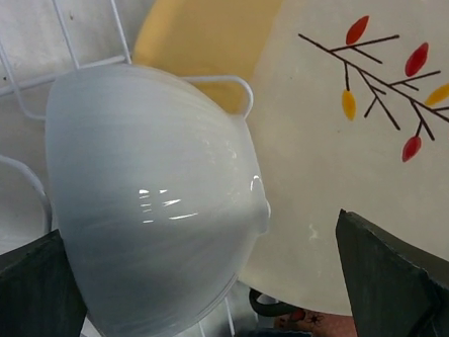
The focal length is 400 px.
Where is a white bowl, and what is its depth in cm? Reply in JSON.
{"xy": [157, 189], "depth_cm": 11.6}
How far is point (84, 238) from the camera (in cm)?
11.0
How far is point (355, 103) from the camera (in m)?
0.175
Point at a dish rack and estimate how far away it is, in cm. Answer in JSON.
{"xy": [13, 11], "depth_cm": 18.1}
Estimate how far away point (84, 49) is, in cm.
20.9
